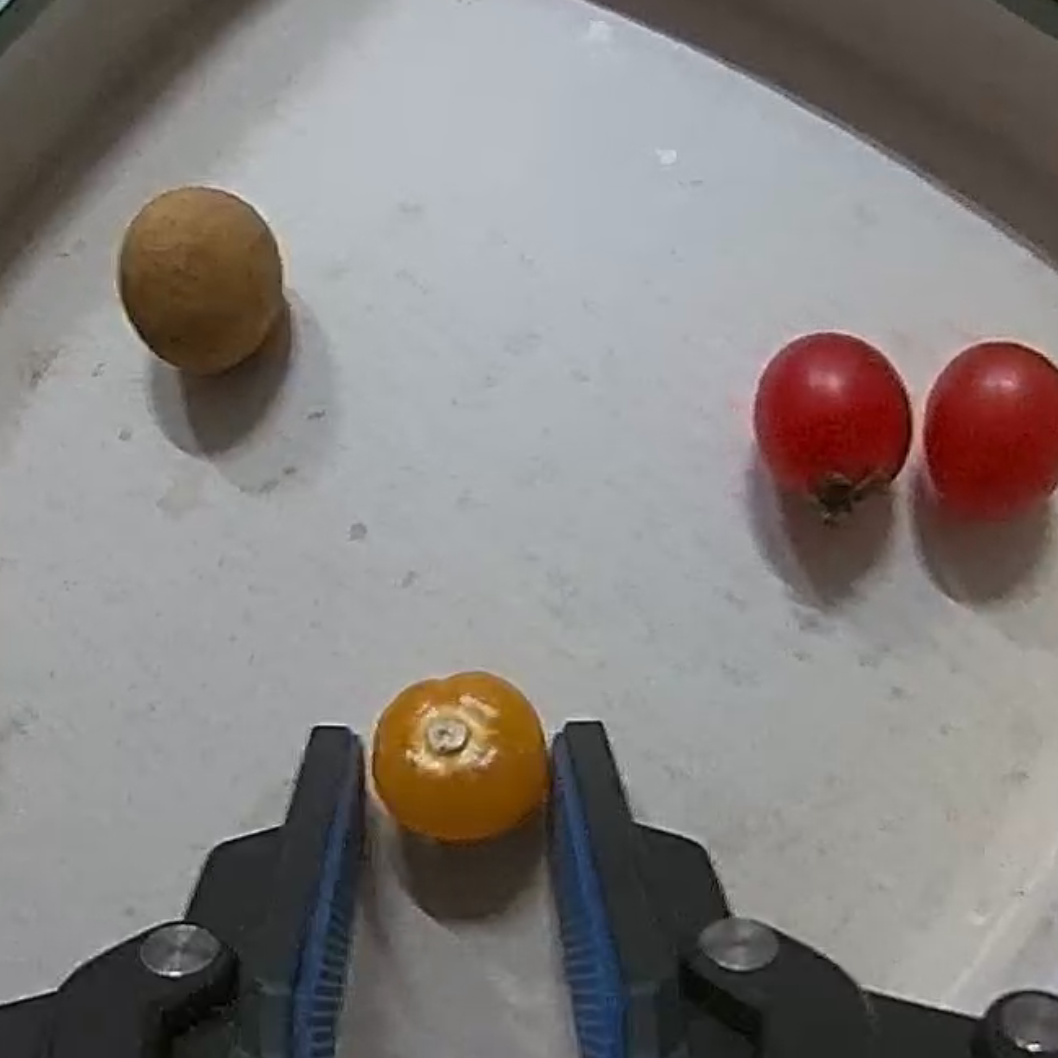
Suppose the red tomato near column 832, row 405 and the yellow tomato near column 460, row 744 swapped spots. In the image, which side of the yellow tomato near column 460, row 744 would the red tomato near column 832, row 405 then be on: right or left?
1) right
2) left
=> 2
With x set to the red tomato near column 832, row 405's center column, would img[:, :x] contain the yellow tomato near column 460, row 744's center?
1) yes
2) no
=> 1
